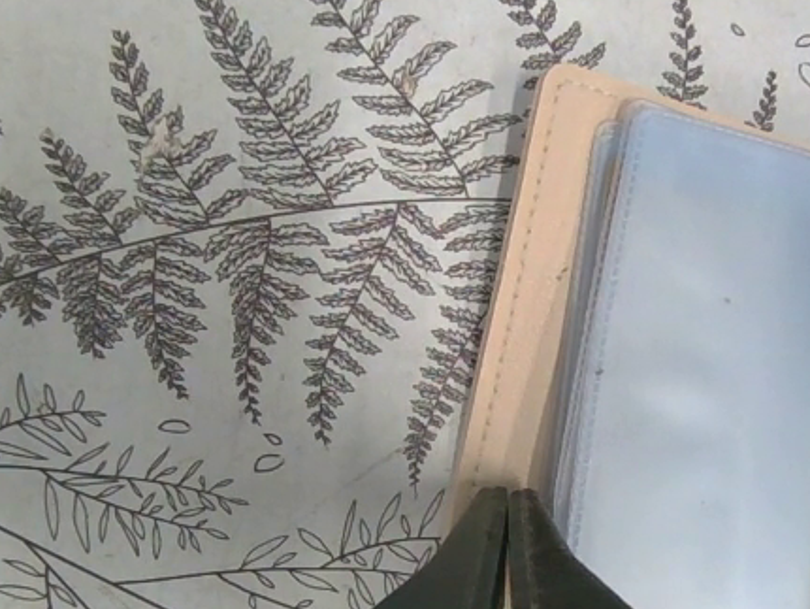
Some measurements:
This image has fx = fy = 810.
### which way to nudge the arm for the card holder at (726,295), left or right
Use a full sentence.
Relative to my fingers, the card holder at (726,295) is on my right.

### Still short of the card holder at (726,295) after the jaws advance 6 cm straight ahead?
No

